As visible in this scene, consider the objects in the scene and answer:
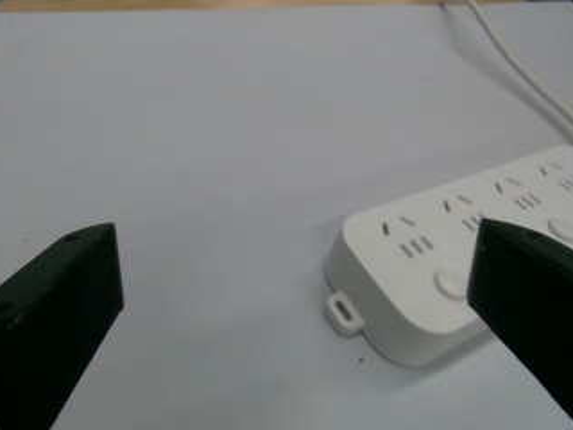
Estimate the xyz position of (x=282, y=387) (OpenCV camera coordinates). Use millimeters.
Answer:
(-2, 71, 160)

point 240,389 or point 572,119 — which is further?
point 572,119

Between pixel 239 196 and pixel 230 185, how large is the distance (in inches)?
0.40

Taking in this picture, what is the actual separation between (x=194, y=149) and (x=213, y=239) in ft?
0.253

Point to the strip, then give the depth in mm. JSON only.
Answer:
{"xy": [432, 262], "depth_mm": 180}

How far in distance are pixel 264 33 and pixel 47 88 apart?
8.60 inches

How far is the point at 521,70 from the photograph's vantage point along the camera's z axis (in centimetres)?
38.8

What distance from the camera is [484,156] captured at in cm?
30.3

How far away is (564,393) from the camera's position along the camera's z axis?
0.074m

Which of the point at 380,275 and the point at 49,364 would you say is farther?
the point at 380,275

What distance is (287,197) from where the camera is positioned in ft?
0.777

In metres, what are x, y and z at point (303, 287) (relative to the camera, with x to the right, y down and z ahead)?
(0.008, 0.036, 0.195)

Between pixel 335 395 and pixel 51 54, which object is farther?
pixel 51 54

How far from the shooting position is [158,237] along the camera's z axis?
0.656 feet

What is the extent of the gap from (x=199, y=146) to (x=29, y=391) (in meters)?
0.212

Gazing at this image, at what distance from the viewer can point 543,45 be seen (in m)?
0.491

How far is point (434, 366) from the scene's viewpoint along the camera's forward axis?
0.179 m

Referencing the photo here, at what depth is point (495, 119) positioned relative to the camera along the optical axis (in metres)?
0.347
